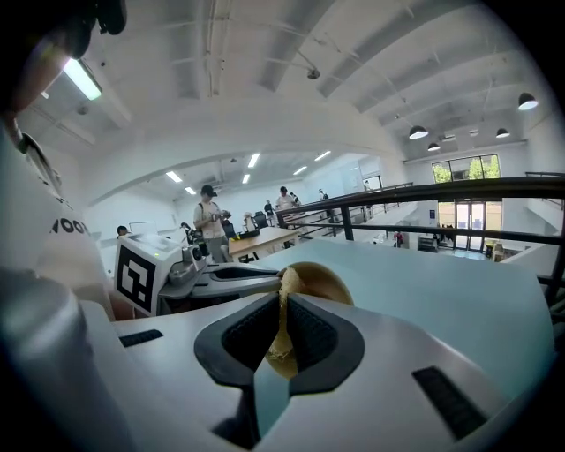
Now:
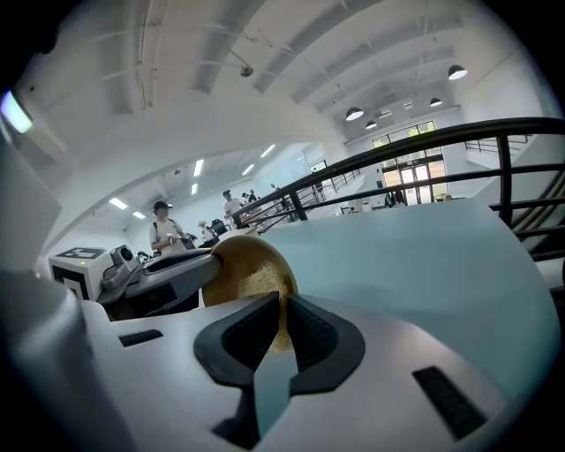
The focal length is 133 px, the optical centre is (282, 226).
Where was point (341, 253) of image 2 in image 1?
[384, 291]
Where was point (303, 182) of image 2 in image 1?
[358, 199]
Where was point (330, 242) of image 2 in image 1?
[375, 274]
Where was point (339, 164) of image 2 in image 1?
[401, 191]
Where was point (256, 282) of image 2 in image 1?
hidden
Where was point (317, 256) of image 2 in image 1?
[359, 286]
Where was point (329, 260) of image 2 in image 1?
[371, 295]
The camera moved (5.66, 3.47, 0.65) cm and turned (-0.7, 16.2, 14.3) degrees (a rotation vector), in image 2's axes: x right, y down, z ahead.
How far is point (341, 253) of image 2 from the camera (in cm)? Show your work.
Match in image 1: (384, 291)
Lens distortion: too large to triangulate
Estimated depth ≈ 38.8 cm
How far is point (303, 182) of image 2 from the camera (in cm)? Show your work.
Match in image 1: (358, 199)
Lens distortion: too large to triangulate
Estimated depth ≈ 95.3 cm
